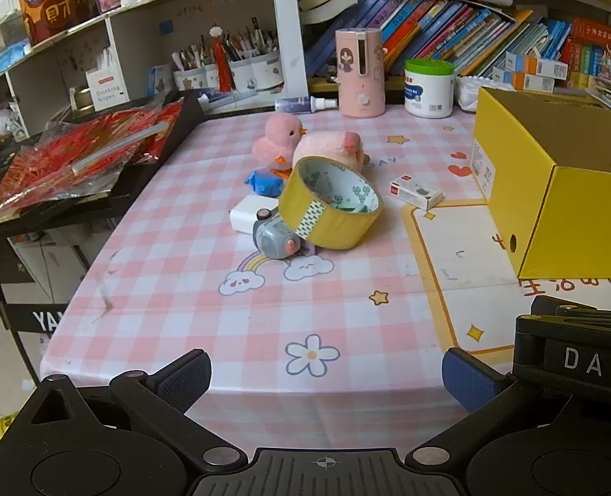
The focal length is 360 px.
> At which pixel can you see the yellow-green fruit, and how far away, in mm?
not in this picture
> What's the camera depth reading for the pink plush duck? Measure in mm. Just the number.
431
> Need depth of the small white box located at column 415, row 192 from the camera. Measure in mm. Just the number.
386
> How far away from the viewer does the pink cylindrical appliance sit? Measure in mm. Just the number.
570
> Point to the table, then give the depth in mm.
column 240, row 318, 297 millimeters
